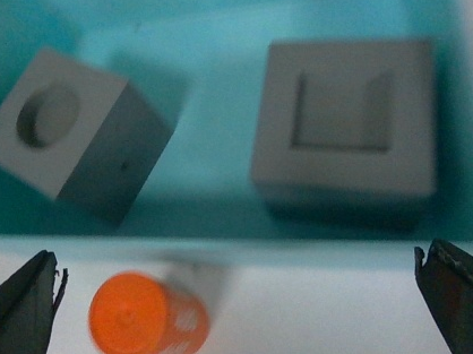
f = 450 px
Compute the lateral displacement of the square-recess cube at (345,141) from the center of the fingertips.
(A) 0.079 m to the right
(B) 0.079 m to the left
(A)
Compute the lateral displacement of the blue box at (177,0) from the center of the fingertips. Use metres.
0.015 m to the left
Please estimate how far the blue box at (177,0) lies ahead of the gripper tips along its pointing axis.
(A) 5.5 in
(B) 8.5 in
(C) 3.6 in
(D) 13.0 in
(D)
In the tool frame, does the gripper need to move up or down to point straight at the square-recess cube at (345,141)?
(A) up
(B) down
(B)
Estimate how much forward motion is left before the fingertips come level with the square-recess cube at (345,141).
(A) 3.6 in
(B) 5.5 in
(B)
